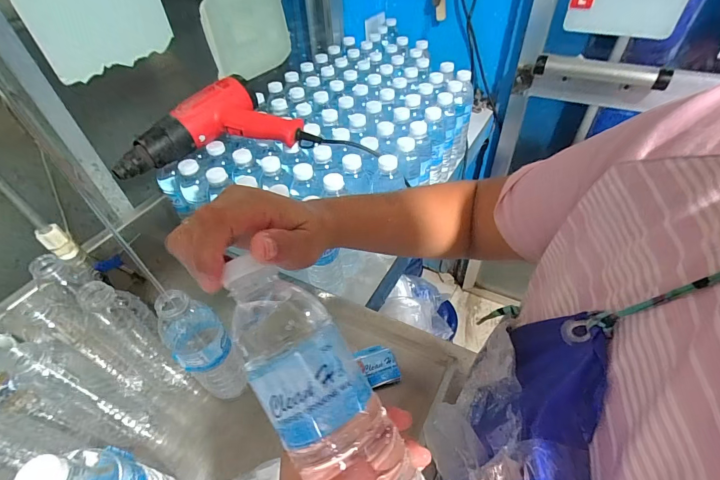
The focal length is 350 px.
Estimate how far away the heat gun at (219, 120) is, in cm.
60.4
